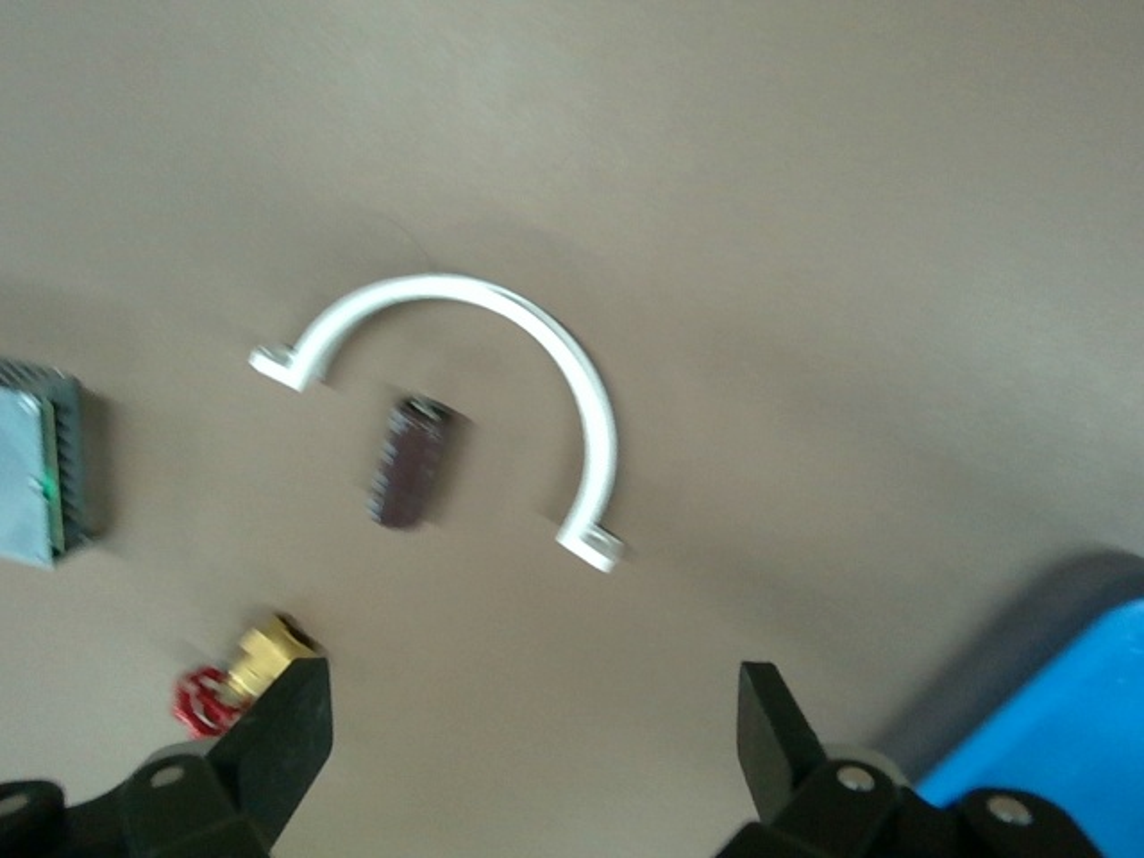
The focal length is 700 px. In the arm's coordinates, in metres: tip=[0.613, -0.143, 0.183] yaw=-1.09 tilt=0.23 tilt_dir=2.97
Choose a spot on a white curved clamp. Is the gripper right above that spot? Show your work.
White curved clamp: at (587, 401)
Where the gripper would land: (604, 476)
Gap right in the image ≈ -0.007 m
Gap up in the image ≈ 0.036 m
Image right, in the arm's axes = (cos(yaw), sin(yaw)) = (cos(-1.09), sin(-1.09)) = (0.462, -0.887)
Image up, in the arm's axes = (-sin(yaw), cos(yaw)) = (0.887, 0.462)
Move = gap right × image right + gap up × image up = -0.007 × (0.462, -0.887) + 0.036 × (0.887, 0.462) = (0.029, 0.023) m
New position = tip + move = (0.613, -0.143) + (0.029, 0.023) = (0.642, -0.120) m
Distance to move = √(0.029² + 0.023²) = 0.037 m
Lined up (within 0.02 m)? 0.037 ≥ 0.02, so no
